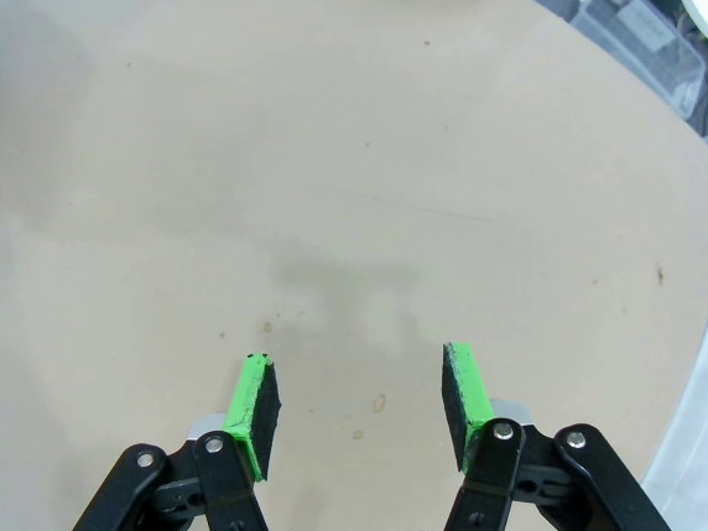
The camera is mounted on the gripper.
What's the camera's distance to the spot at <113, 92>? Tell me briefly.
From the viewpoint of this photo, the spot at <113, 92> is 24.5 centimetres away.
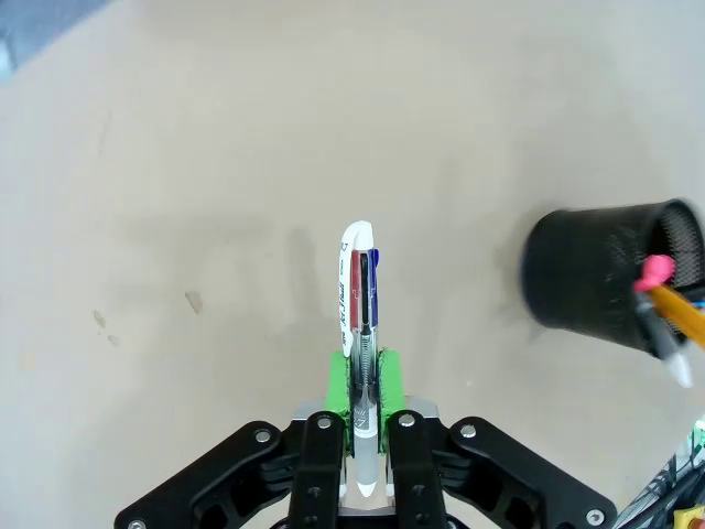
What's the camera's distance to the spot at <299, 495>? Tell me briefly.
From the viewpoint of this photo, the spot at <299, 495> is 7.8 centimetres away.
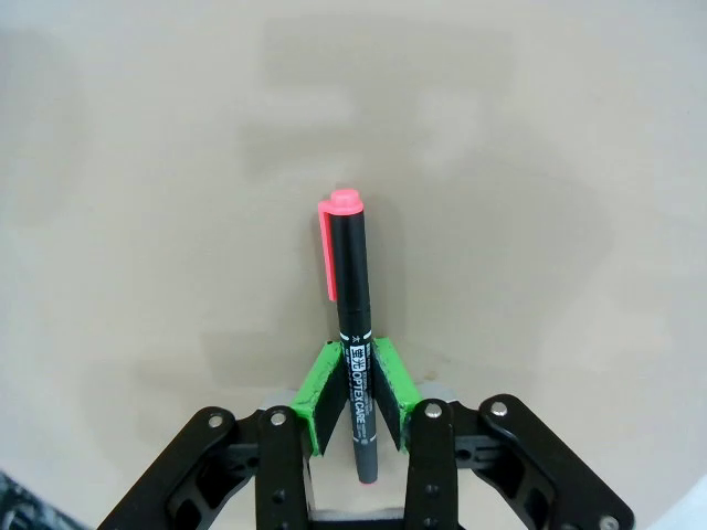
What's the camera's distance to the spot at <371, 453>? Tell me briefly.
From the viewpoint of this photo, the spot at <371, 453> is 16.2 centimetres away.
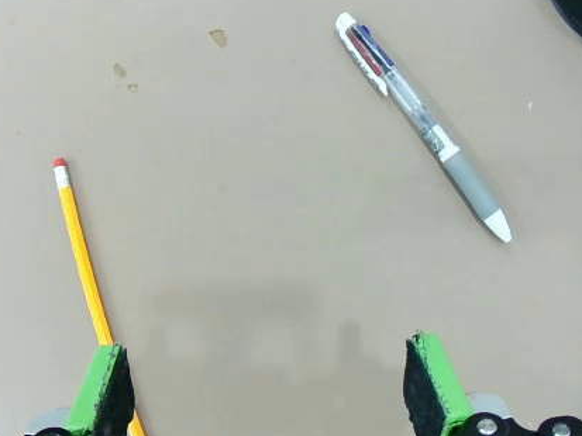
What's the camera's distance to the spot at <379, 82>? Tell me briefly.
From the viewpoint of this photo, the spot at <379, 82> is 25.0 centimetres away.
